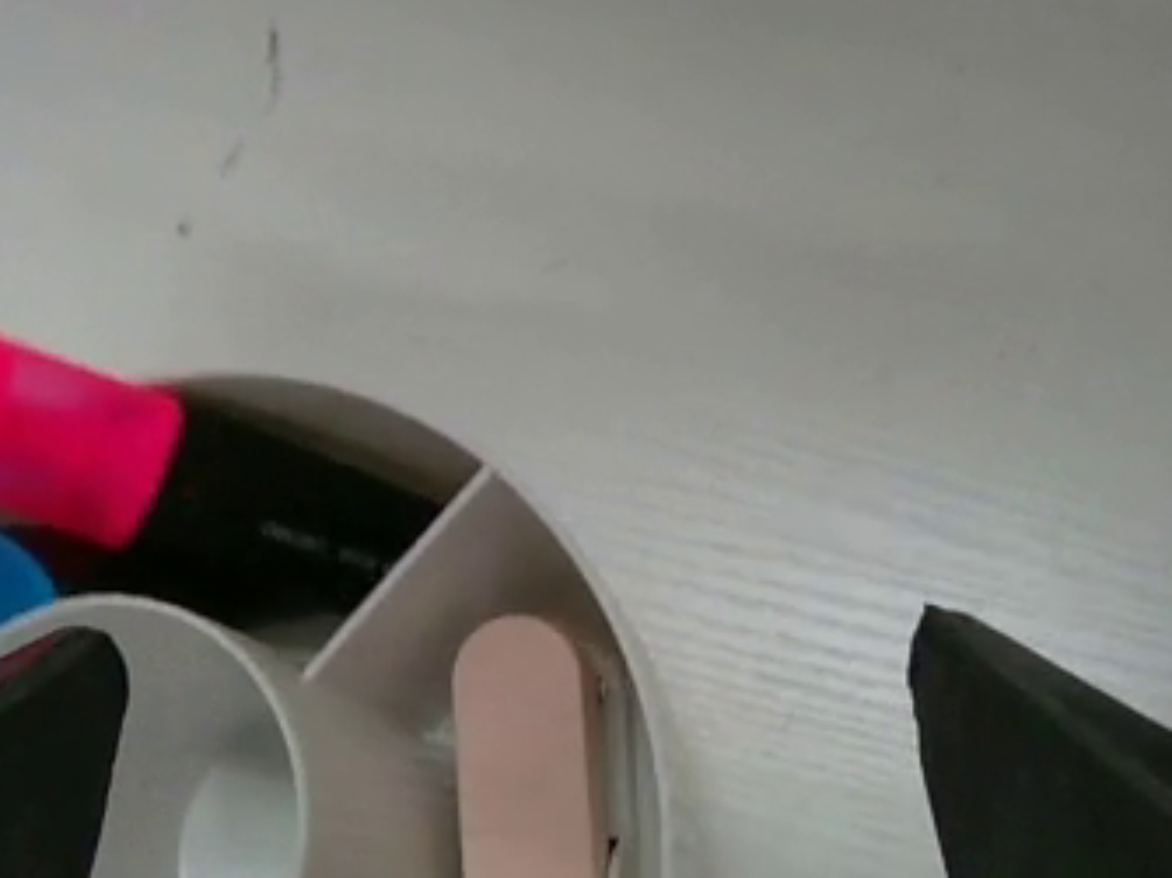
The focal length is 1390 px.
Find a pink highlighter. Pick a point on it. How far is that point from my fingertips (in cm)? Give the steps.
Where the fingertips would meet: at (514, 654), depth ≈ 14.9 cm
Pink highlighter: at (117, 463), depth ≈ 21.5 cm
Ahead = object depth - fingertip depth = 21.5 - 14.9 = 6.6 cm
Right of the fingertips ≈ -6.4 cm
Down from the fingertips ≈ -2.1 cm
Total distance = √(ahead² + right² + down²) = √(6.6² + (-6.4)² + (-2.1)²) = 9.4 cm
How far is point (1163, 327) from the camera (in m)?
0.294
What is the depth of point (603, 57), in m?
0.338
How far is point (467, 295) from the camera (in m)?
0.325
